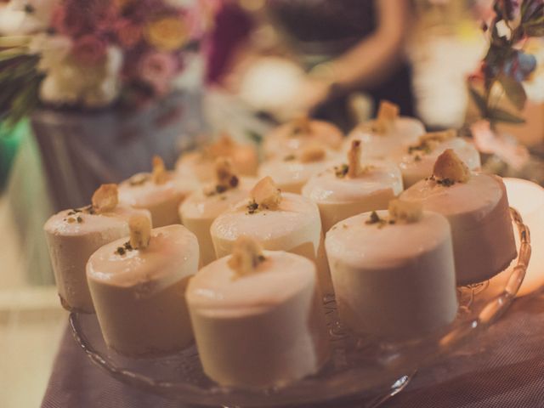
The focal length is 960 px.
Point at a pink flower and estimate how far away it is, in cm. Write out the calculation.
Position in the image: (158, 70)
Edge pixels: (153, 51), (163, 93)
Size in the image = sqrt((163 - 153)**2 + (93 - 51)**2) = 43 px
Physical size ~ 5.0 cm
Depth = focal length * physical size / size in the image = 960 * 5.0 / 43 = 111.6 cm
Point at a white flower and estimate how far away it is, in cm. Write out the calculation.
Position in the image: (83, 81)
Edge pixels: (40, 89), (118, 75)
Size in the image = sqrt((118 - 40)**2 + (89 - 75)**2) = 79 px
Physical size ~ 8.9 cm
Depth = focal length * physical size / size in the image = 960 * 8.9 / 79 = 108.2 cm
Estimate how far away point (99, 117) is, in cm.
113.0
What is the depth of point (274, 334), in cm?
68.2
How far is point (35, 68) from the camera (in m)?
0.963
